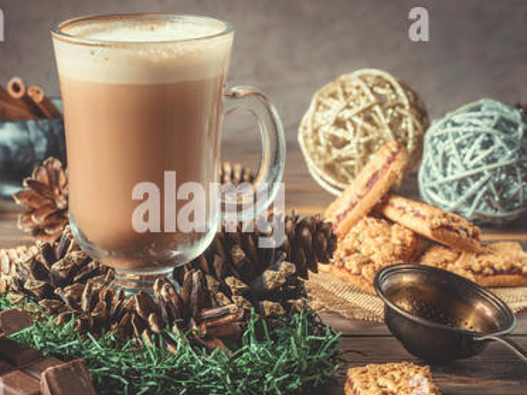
Answer this for the image: the glass mug of coffee located at (152, 139) closer to the camera than the white wicker ball located at (359, 125)? -> yes
Tell me if the spot at (166, 85) is beyond 900mm from the camera. -> no
Camera-wise, the spot at (180, 309) or the spot at (339, 98), which is closer? -> the spot at (180, 309)
How far is the spot at (95, 309) from where the picture was taken? -> 527mm
